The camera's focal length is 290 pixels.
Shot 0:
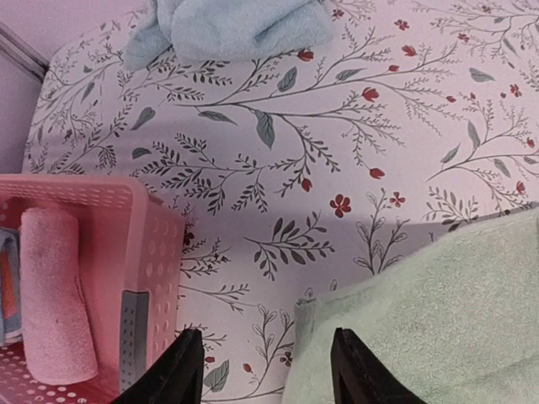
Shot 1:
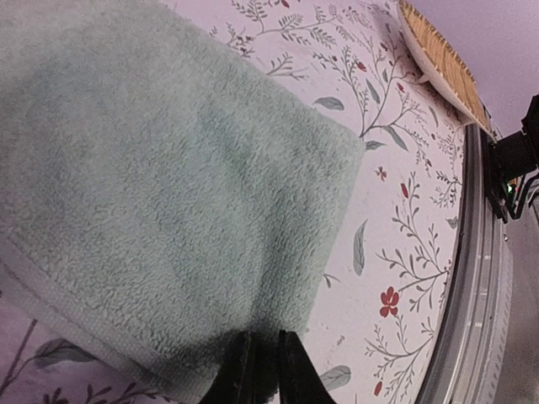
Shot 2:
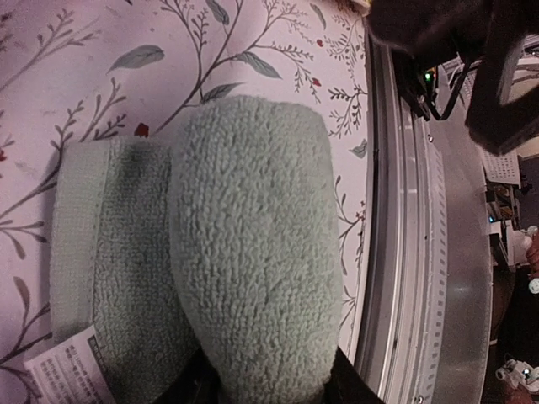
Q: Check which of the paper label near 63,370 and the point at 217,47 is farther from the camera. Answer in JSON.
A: {"estimate": "point at 217,47"}
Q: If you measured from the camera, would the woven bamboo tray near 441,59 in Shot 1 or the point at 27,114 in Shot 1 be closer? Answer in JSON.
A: {"estimate": "point at 27,114 in Shot 1"}
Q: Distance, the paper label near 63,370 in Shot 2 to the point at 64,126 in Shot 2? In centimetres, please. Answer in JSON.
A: {"estimate_cm": 8.1}
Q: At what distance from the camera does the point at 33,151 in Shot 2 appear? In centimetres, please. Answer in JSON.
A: {"estimate_cm": 7.2}
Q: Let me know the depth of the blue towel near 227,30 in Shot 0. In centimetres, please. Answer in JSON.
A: {"estimate_cm": 21.6}
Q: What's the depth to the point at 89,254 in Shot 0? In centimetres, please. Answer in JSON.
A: {"estimate_cm": 23.8}
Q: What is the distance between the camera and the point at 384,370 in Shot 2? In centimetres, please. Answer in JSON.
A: {"estimate_cm": 16.9}
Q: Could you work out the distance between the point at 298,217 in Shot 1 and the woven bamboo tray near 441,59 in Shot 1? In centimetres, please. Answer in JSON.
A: {"estimate_cm": 37.2}
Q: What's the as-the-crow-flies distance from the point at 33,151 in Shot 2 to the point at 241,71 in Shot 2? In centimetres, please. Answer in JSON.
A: {"estimate_cm": 10.3}
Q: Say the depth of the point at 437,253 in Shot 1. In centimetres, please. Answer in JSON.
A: {"estimate_cm": 18.3}
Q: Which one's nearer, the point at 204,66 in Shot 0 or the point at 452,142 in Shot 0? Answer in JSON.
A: {"estimate": "point at 452,142 in Shot 0"}
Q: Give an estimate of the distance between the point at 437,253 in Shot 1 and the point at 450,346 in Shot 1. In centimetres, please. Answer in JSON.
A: {"estimate_cm": 8.2}
